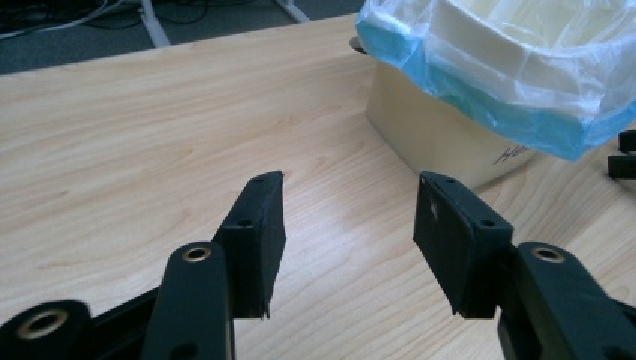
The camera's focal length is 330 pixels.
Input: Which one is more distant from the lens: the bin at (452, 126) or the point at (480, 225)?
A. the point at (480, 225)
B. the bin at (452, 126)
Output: B. the bin at (452, 126)
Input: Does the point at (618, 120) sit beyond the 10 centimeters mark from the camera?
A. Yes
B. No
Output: A. Yes
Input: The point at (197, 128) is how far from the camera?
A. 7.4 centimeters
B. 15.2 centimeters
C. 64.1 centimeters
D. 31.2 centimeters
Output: D. 31.2 centimeters
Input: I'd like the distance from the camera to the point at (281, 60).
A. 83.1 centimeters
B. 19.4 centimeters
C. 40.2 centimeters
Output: C. 40.2 centimeters
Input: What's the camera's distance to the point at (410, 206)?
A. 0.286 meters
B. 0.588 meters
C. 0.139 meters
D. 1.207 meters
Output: A. 0.286 meters
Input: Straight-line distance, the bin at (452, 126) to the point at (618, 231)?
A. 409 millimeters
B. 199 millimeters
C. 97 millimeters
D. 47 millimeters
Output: B. 199 millimeters
